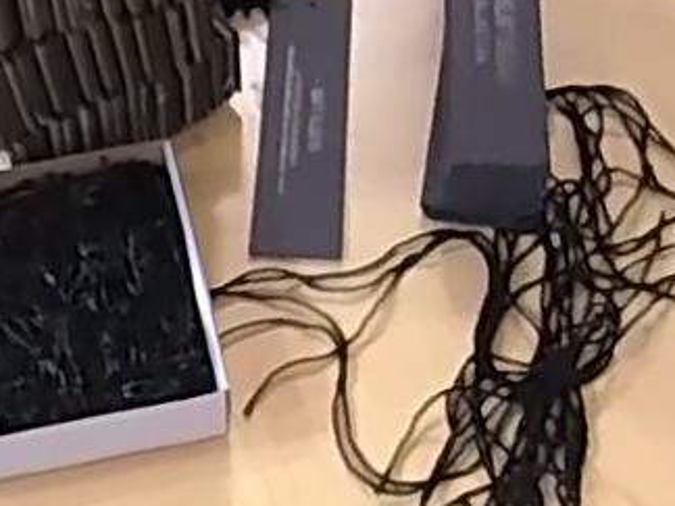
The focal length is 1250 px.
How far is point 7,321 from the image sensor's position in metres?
0.374

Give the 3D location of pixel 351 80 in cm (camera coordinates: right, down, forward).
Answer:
(0.5, -6.4, 46.5)

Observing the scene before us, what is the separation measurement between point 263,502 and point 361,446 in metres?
0.034

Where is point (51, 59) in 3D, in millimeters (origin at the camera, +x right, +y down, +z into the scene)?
(-89, -60, 379)

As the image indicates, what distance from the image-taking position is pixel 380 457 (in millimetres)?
378

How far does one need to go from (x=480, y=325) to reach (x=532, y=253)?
0.035 meters

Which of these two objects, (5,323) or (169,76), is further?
(169,76)

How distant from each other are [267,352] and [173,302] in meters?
0.038

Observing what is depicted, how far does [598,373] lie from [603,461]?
2.8 cm

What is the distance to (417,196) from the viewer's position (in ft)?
1.416

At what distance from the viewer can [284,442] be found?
0.380 meters

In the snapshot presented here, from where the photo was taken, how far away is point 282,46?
18.45 inches

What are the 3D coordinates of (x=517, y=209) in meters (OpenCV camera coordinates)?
(0.059, -0.014, 0.415)

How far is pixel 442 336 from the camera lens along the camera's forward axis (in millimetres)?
402

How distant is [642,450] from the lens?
38.7 centimetres

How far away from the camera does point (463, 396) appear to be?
1.272ft

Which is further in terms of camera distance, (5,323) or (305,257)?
(305,257)

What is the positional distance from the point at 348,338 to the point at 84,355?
8.5 cm

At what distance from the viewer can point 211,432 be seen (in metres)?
0.379

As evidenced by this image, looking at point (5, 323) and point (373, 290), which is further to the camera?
point (373, 290)

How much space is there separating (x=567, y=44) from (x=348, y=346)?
6.06 inches
